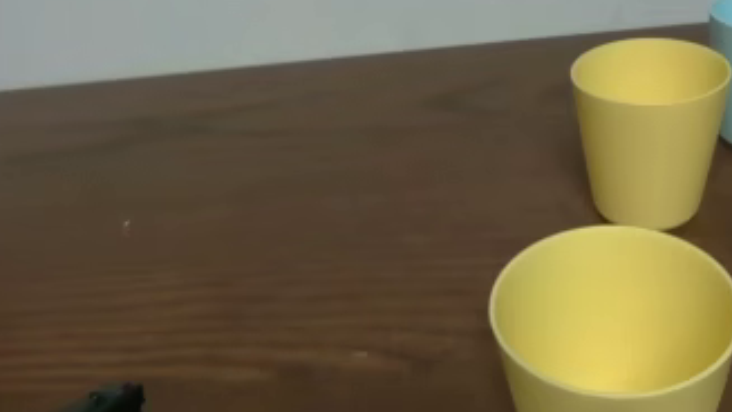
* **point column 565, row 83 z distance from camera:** 51.2 centimetres.
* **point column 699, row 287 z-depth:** 22.7 centimetres.
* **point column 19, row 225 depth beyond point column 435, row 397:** 17.4 centimetres.
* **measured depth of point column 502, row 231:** 38.8 centimetres.
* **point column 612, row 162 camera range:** 34.6 centimetres.
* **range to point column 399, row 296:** 36.3 centimetres.
